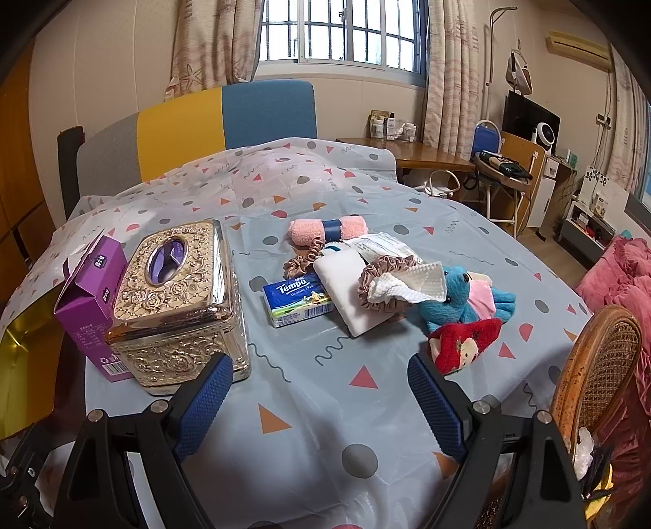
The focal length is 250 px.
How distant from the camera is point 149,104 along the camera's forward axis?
2.485 feet

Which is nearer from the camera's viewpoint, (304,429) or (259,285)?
(304,429)

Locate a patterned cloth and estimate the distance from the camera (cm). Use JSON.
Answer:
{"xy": [326, 387], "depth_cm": 22.4}

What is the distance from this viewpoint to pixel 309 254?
33.5 cm

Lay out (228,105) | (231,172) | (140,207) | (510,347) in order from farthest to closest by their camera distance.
(228,105)
(231,172)
(140,207)
(510,347)

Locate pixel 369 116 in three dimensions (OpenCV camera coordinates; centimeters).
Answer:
(27.9, -94.9, 116.6)

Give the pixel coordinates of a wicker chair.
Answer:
(602, 366)

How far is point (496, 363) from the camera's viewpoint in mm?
225

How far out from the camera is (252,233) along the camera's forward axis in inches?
17.27

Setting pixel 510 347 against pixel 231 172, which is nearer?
pixel 510 347

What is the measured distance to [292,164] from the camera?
0.601 metres

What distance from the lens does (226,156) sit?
2.495 ft

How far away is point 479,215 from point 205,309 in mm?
645

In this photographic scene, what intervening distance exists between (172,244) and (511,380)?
0.406m

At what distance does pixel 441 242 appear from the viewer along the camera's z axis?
42.1 centimetres

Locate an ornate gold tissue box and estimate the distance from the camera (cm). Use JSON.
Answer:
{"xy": [179, 301], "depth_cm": 16.9}

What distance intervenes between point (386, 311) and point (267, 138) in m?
0.890

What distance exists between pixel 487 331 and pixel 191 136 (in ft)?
3.530

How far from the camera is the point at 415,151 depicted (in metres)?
1.010

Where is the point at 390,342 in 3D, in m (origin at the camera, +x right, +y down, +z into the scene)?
(0.078, 0.064, 0.263)
